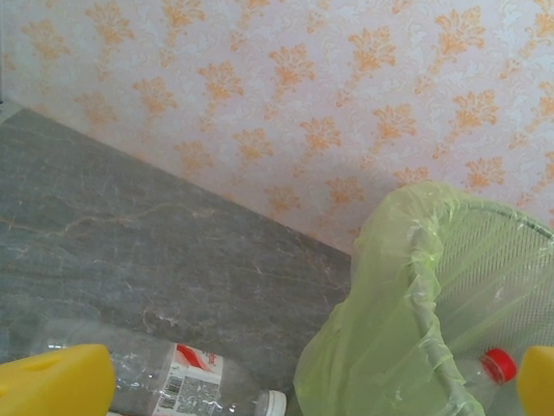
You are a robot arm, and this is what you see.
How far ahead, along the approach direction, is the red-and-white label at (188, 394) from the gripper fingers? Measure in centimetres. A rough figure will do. 17 centimetres
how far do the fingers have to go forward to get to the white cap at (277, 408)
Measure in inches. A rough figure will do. 8 inches
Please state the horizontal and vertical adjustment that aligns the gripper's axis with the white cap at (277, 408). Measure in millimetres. left by 35 millimetres, down by 261 millimetres
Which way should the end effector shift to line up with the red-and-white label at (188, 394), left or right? left
